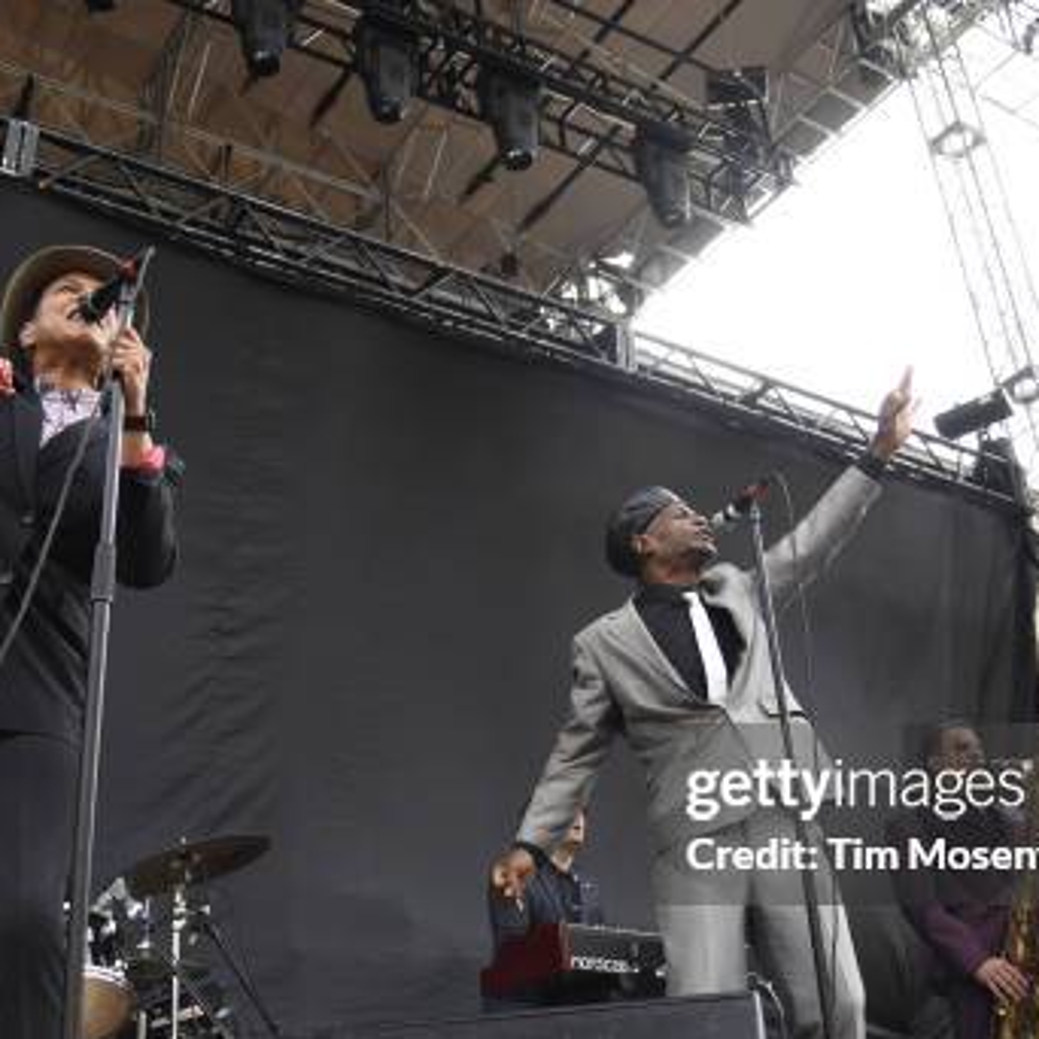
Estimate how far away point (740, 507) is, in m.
3.041
